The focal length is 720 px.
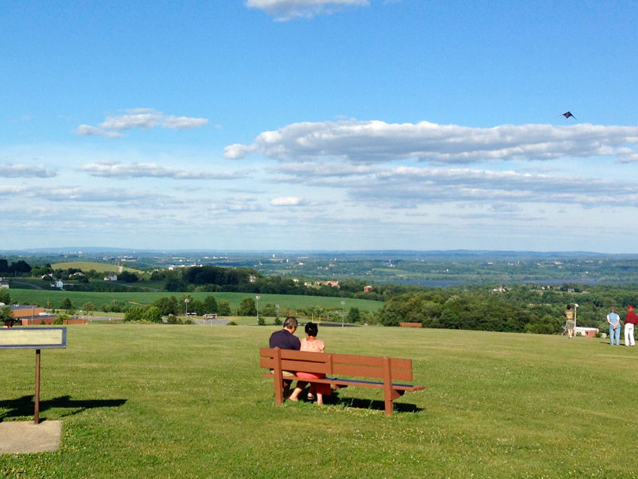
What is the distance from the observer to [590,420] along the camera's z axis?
1243 centimetres

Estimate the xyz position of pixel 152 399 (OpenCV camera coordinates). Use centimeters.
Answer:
(-306, 295, 1306)

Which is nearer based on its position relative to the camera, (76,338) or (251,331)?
(76,338)

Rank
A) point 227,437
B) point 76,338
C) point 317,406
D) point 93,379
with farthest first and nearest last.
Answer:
point 76,338 → point 93,379 → point 317,406 → point 227,437

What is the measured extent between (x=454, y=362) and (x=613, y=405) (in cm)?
680

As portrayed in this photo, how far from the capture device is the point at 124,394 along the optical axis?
1352cm

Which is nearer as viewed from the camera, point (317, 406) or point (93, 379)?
point (317, 406)

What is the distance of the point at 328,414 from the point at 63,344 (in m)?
4.47

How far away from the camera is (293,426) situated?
36.3ft

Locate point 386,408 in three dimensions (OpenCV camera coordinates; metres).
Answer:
(1.15, 2.89, 12.26)

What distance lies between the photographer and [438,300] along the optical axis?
262 feet

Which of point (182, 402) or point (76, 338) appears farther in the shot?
point (76, 338)

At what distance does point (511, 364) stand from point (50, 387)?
12498 mm

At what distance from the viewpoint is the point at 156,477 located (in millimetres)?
8071

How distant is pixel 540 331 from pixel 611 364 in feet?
115

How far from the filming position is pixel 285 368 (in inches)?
511

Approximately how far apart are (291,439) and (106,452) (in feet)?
8.40

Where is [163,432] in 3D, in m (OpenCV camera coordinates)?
(-2.25, 2.80, 10.25)

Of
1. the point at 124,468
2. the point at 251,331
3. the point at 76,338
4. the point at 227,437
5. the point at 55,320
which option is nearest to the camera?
the point at 124,468

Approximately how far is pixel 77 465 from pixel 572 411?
29.6ft

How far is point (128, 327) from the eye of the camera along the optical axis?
1259 inches

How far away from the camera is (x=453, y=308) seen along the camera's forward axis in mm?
66253

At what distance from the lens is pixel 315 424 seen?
11237mm
